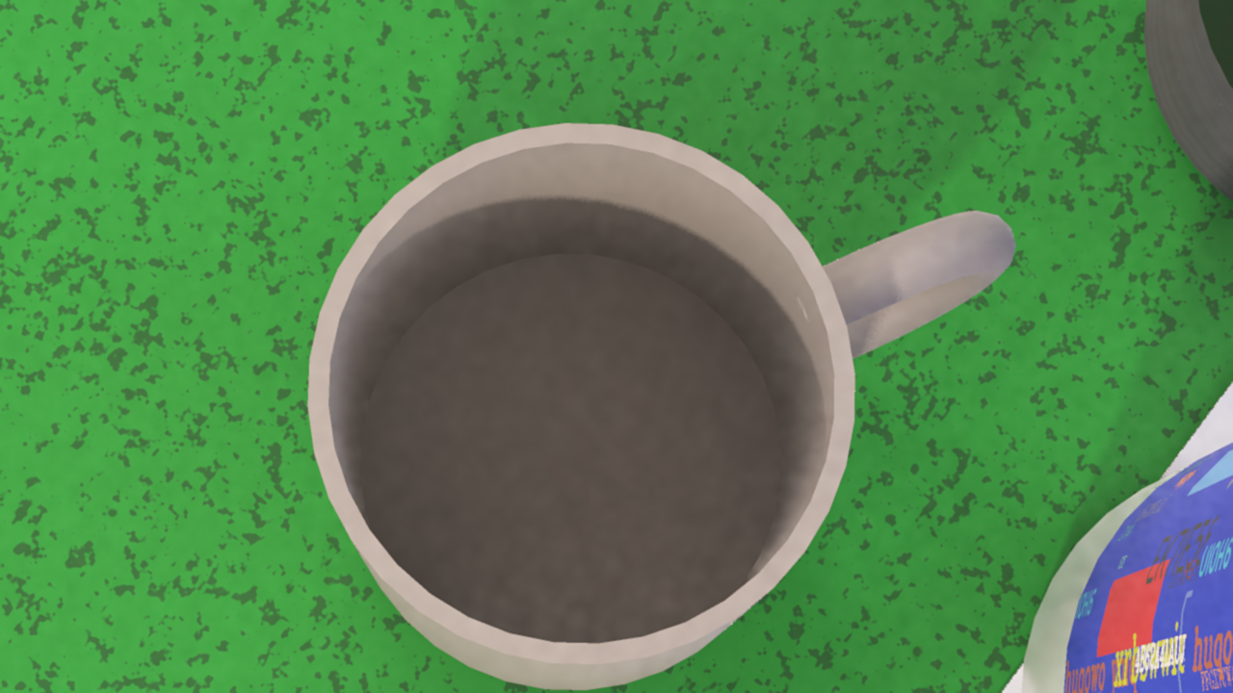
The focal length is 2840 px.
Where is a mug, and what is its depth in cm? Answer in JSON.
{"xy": [601, 394], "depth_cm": 50.0}
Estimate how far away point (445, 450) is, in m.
0.497
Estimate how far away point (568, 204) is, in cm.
46.3
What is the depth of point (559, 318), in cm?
50.2
